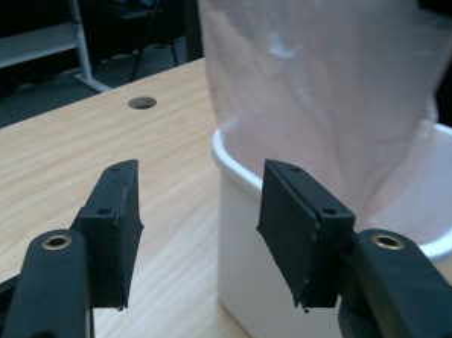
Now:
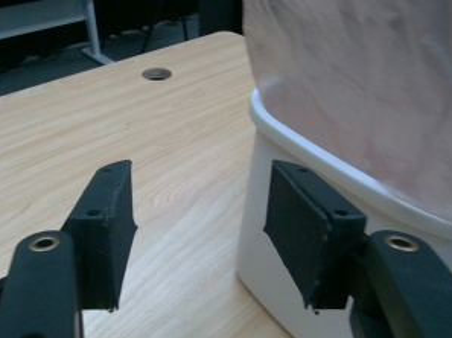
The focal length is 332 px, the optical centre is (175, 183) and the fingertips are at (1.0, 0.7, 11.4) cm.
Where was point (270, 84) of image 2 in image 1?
[229, 124]
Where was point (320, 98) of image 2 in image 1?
[270, 142]
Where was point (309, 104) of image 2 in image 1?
[262, 147]
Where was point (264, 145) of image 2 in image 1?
[228, 183]
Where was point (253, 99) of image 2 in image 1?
[215, 140]
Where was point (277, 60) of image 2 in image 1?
[232, 100]
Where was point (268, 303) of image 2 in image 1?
[248, 326]
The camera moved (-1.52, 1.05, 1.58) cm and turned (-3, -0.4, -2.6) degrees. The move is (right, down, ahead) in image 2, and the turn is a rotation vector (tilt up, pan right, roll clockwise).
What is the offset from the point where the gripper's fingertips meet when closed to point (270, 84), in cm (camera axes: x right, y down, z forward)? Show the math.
Same point in image 1: (229, 124)
Lens distortion: small
Without the rotation = (229, 124) rotated by (3, 0.4, 2.6) degrees = (235, 108)
Parallax in x = 235 - 270 = -35 px
Pixels from centre = 235 - 175 = 60 px
Depth = (focal length * move right - pixels from centre * move ahead) / parallax = (332 * (-1.52) - 60 * 1.58) / (-35) = (-504.64 - 94.8) / (-35) = -599.44 / (-35) = 17.1 cm
Right of the camera = (x - centre x) * depth / focal length = (270 - 175) * 17.1 / 332 = 4.9 cm
Down from the camera = (y - centre y) * depth / focal length = (84 - 183) * 17.1 / 332 = -5.1 cm
From the fingertips = (right, down, depth) - fingertips = (4.9, -5.1, 17.1) - (1.0, 0.7, 11.4) = (3.9, -5.8, 5.7) cm
Between the fingers? no
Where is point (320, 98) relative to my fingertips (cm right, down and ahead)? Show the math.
Same point in image 1: (270, 142)
Lens distortion: small
Without the rotation = (270, 142) rotated by (3, 0.4, 2.6) degrees = (275, 129)
Parallax in x = 275 - 320 = -45 px
Pixels from centre = 275 - 175 = 100 px
Depth = (focal length * move right - pixels from centre * move ahead) / parallax = (332 * (-1.52) - 100 * 1.58) / (-45) = (-504.64 - 158) / (-45) = -662.64 / (-45) = 14.7 cm
Right of the camera = (x - centre x) * depth / focal length = (320 - 175) * 14.7 / 332 = 6.4 cm
Down from the camera = (y - centre y) * depth / focal length = (98 - 183) * 14.7 / 332 = -3.8 cm
From the fingertips = (right, down, depth) - fingertips = (6.4, -3.8, 14.7) - (1.0, 0.7, 11.4) = (5.4, -4.5, 3.3) cm
Between the fingers? no
